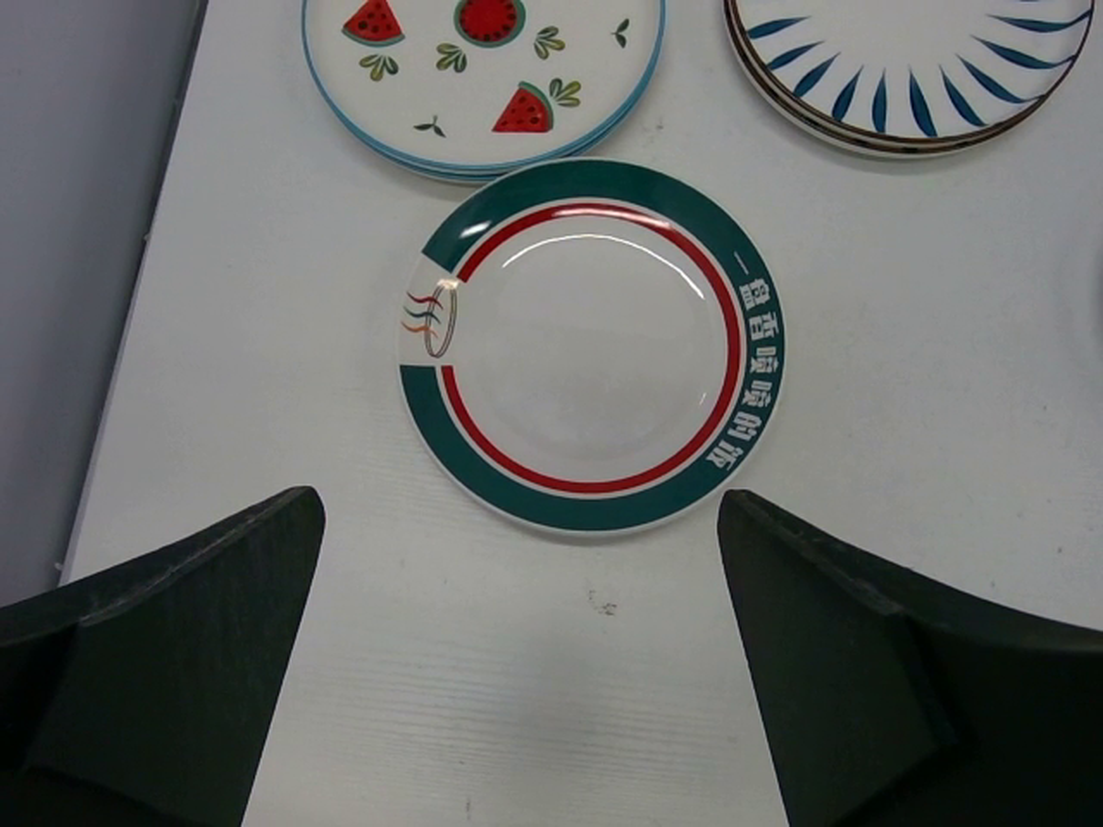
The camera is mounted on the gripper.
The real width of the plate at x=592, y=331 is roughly 0.20 metres.
